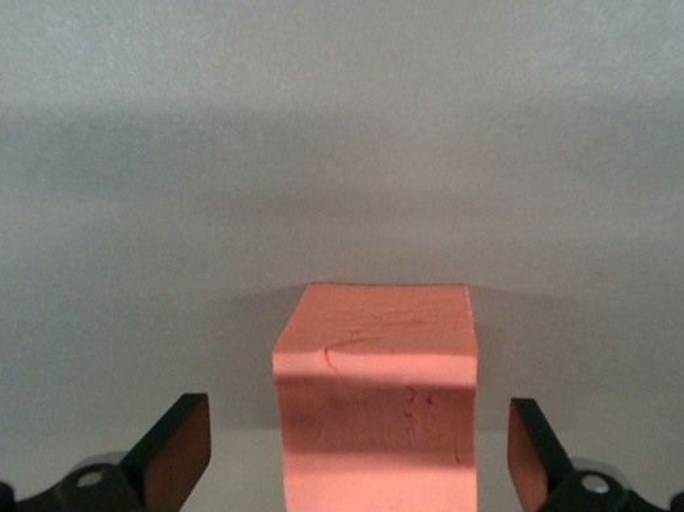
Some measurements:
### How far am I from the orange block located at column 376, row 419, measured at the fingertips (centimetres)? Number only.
1.9

